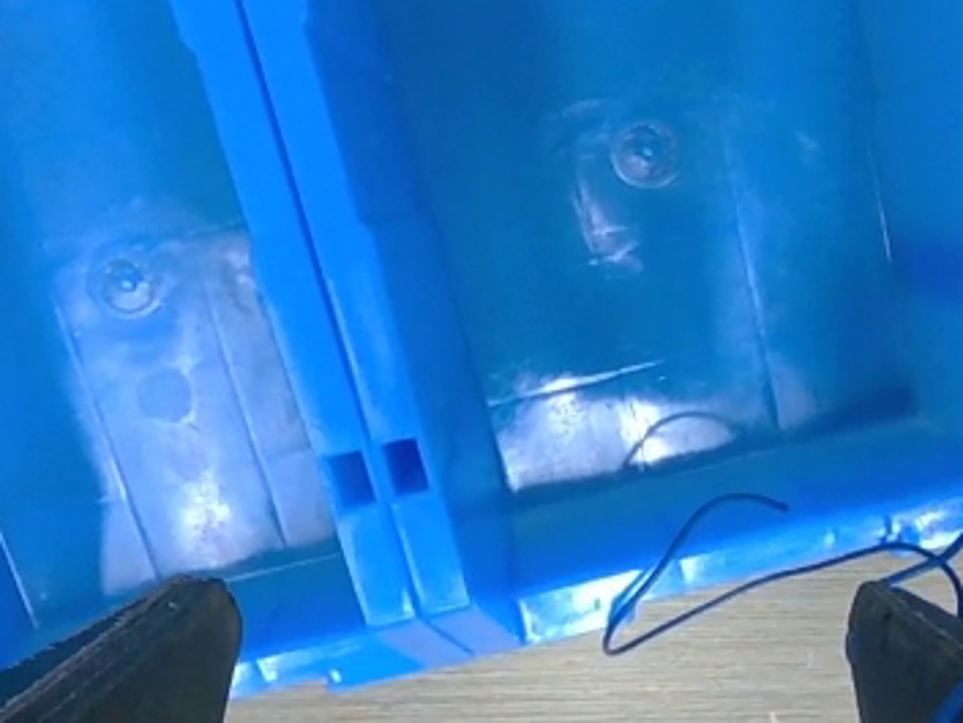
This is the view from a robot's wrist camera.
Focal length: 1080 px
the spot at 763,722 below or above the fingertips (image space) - Below
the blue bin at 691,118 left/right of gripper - Right
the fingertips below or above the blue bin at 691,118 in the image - Below
